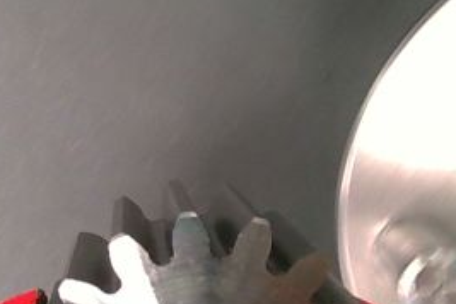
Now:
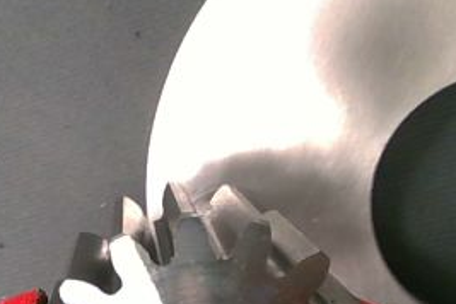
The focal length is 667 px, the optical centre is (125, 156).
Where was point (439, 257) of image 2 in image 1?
out of view
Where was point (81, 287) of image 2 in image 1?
on the gripper
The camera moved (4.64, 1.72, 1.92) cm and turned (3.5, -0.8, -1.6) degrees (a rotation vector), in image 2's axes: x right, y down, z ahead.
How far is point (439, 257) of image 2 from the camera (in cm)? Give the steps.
Same point in image 1: out of view, so can't triangulate
Depth by eye ~ 12.9 cm
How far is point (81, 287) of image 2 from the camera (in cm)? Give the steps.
Same point in image 1: it moves with the camera, so can't triangulate
Depth by eye ~ 8.1 cm
